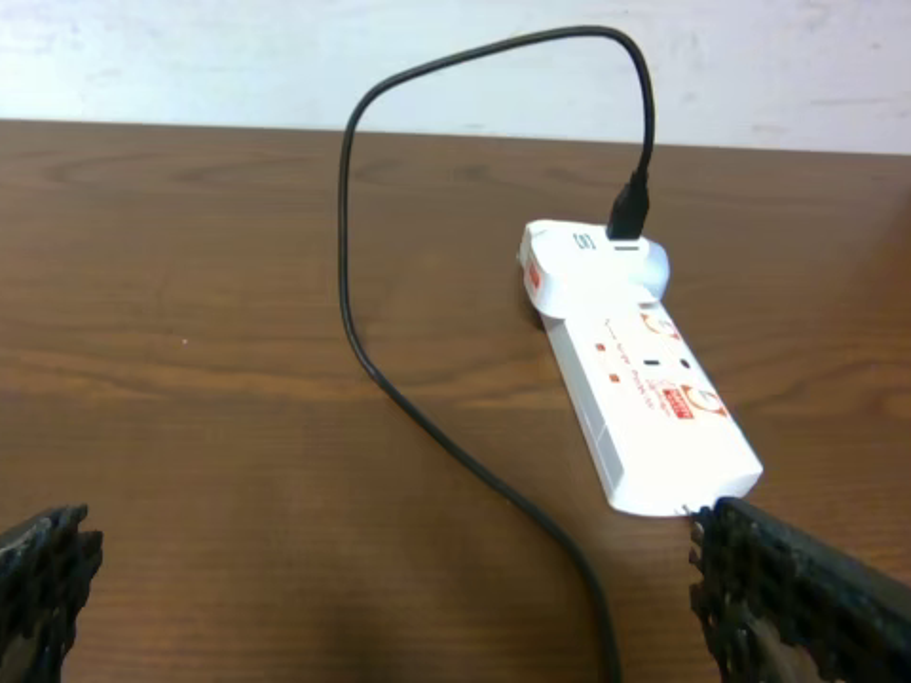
(1) Scanning the image from left to right, would you reach the adapter after or before the gripper?
Solution: After.
(2) Which side of the image centre is crowded by the adapter, right or left?
Solution: Right.
(3) If every pixel's x were replaced by width minus x, which side would the black plug land on, left or right?
Solution: Left.
